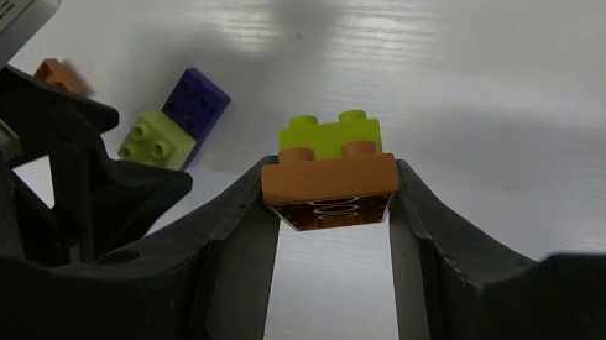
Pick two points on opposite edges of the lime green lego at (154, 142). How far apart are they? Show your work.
Real size ≈ 3.5 cm
Endpoints: (131, 128), (184, 161)
Size in pixels = √((184 - 131)² + (161 - 128)²) = 62 px
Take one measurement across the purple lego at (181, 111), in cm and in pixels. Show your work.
Real size ≈ 3.2 cm
Endpoints: (166, 102), (210, 130)
Size in pixels = √((210 - 166)² + (130 - 102)²) = 52 px
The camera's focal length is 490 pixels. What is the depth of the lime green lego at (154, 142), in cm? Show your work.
Distance from the camera = focal length × real size / size in pixels = 490 × 3.5 / 62 = 27.7 cm
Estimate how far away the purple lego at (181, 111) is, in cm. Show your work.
Distance from the camera = focal length × real size / size in pixels = 490 × 3.2 / 52 = 30.2 cm
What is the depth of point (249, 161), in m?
0.295
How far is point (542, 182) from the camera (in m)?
0.250
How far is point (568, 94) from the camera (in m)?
0.242
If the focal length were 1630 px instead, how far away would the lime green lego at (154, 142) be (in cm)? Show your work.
Distance from the camera = focal length × real size / size in pixels = 1630 × 3.5 / 62 = 92.0 cm
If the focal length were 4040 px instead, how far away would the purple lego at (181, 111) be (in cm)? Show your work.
Distance from the camera = focal length × real size / size in pixels = 4040 × 3.2 / 52 = 248.6 cm
